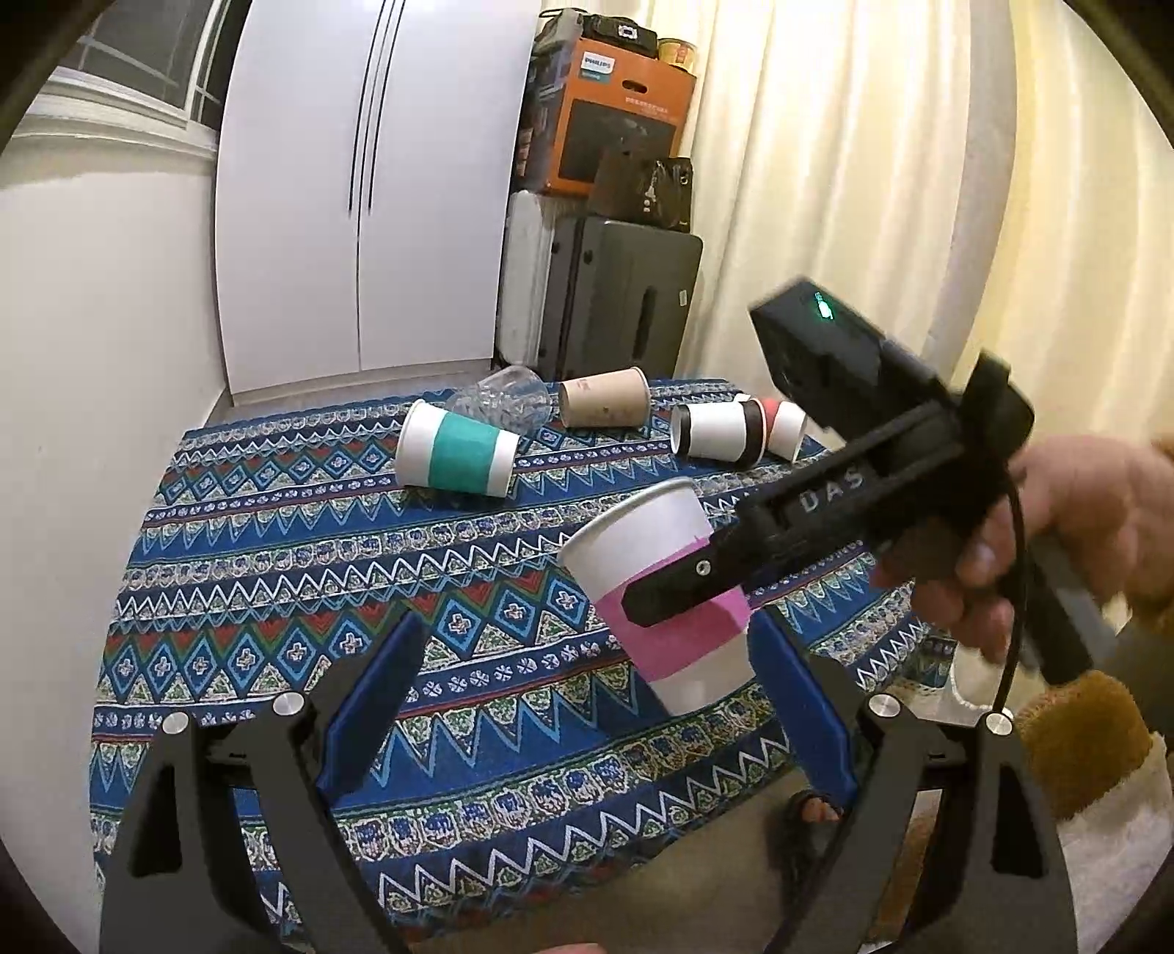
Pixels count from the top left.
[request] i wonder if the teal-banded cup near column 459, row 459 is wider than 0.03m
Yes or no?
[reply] Yes
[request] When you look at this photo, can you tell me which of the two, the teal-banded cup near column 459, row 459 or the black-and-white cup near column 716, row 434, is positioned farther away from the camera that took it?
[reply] black-and-white cup
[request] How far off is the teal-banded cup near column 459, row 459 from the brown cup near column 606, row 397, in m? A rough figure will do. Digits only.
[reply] 0.19
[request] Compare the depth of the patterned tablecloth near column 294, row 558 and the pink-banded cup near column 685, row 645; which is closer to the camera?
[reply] pink-banded cup
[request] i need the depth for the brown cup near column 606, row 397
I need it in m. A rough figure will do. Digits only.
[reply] 0.47
